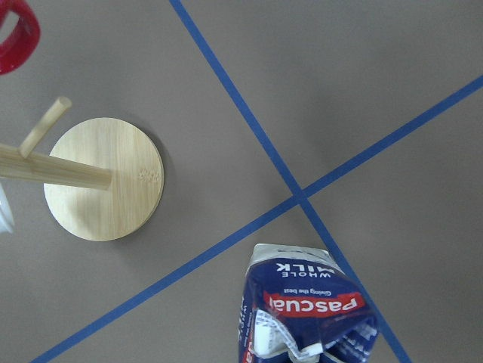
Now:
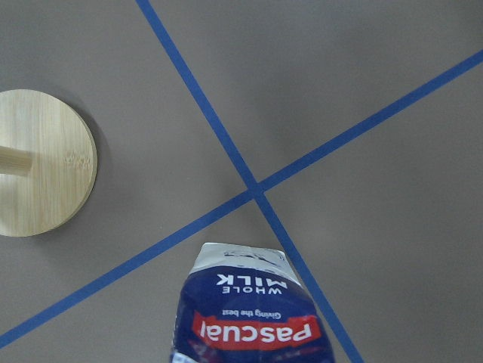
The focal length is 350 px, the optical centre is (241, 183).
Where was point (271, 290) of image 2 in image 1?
[322, 275]
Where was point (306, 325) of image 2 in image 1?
[352, 299]
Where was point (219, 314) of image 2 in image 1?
[282, 292]
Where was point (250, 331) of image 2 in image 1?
[307, 304]
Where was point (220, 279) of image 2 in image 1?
[279, 267]
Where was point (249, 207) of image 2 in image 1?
[295, 211]
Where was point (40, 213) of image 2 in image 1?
[119, 220]
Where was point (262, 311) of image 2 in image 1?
[315, 290]
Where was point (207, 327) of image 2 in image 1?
[273, 301]
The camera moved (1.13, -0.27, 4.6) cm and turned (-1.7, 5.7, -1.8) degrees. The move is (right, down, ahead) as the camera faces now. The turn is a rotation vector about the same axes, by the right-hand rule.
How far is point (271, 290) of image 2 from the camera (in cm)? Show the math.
In image 1: (322, 275)
Lens distortion: small
Corrected for the turn = (322, 275) rotated by (1.7, -5.7, 1.8) degrees = (283, 264)
Disparity in y = 264 - 290 = -26 px
Pixels from centre = 264 - 183 = 81 px
Depth = (focal length * move down - pixels from centre * move ahead) / disparity = (350 * (-0.27) - 81 * 4.6) / (-26) = (-94.5 - 372.6) / (-26) = -467.1 / (-26) = 18.0 cm
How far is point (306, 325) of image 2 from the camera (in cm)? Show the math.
In image 1: (352, 299)
Lens distortion: small
Corrected for the turn = (352, 299) rotated by (1.7, -5.7, 1.8) degrees = (311, 288)
Disparity in y = 288 - 325 = -37 px
Pixels from centre = 288 - 183 = 105 px
Depth = (focal length * move down - pixels from centre * move ahead) / disparity = (350 * (-0.27) - 105 * 4.6) / (-37) = (-94.5 - 483) / (-37) = -577.5 / (-37) = 15.6 cm
